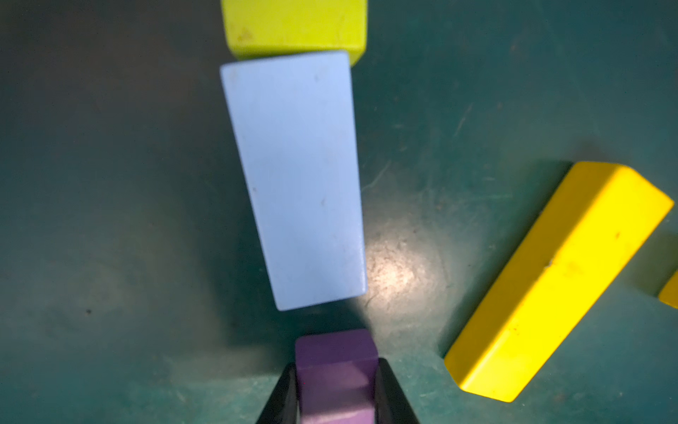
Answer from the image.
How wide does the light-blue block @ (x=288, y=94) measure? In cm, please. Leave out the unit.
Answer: 2.8
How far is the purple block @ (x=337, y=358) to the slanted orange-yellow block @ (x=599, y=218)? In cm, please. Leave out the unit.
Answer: 9.5
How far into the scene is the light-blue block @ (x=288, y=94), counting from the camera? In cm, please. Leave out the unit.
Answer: 5.3
